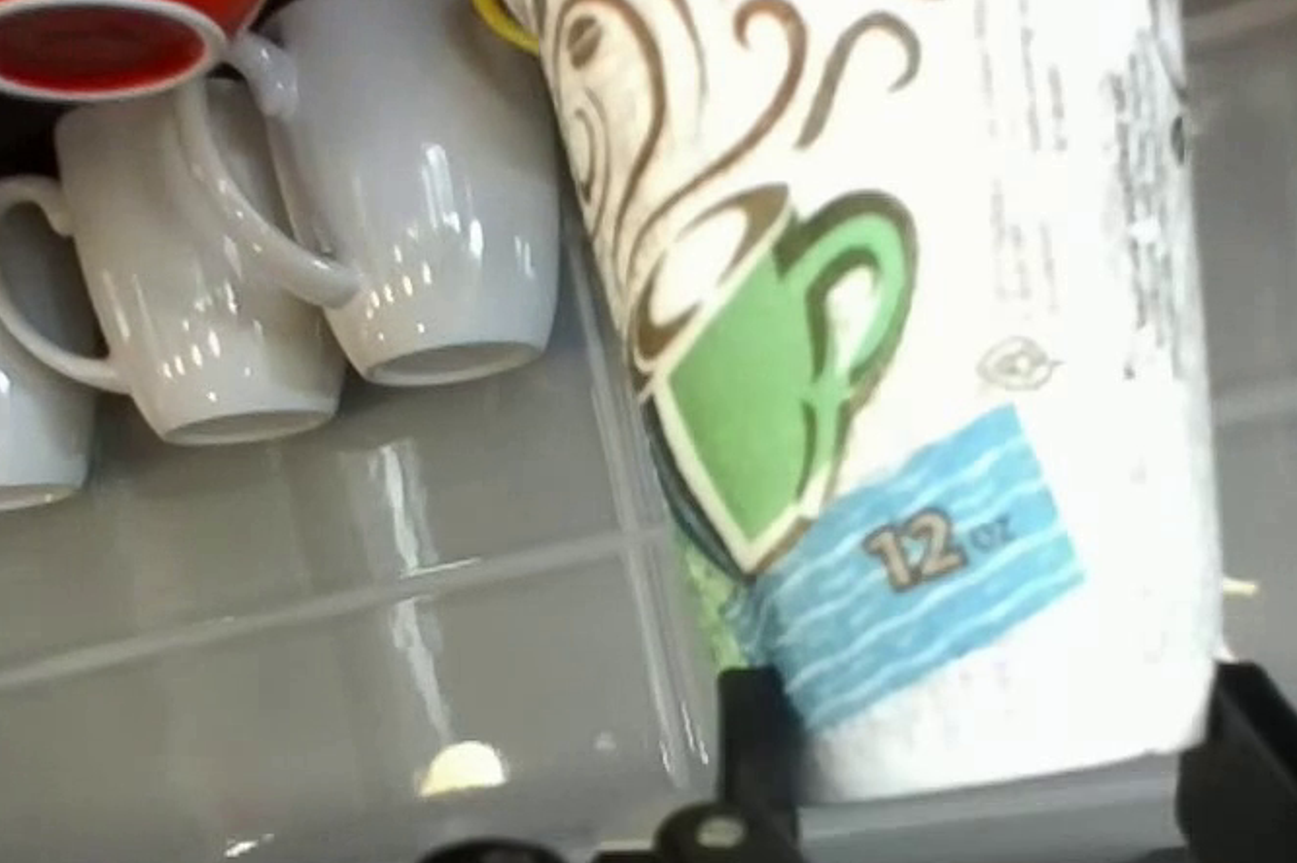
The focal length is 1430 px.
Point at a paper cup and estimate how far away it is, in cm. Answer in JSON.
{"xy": [868, 51], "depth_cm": 13.9}
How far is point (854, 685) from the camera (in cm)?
15.2
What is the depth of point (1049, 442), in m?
0.144
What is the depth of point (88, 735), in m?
0.577
